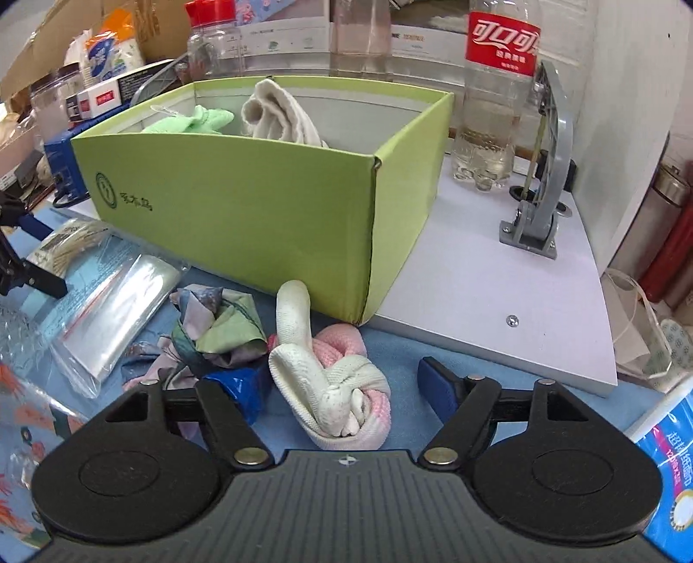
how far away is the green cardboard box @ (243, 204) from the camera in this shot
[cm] 13.8
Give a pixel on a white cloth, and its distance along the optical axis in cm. (277, 117), 13.6 cm
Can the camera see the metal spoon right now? no
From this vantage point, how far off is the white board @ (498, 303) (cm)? 17.6
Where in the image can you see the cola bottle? (494, 95)
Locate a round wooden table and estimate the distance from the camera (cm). not in this picture
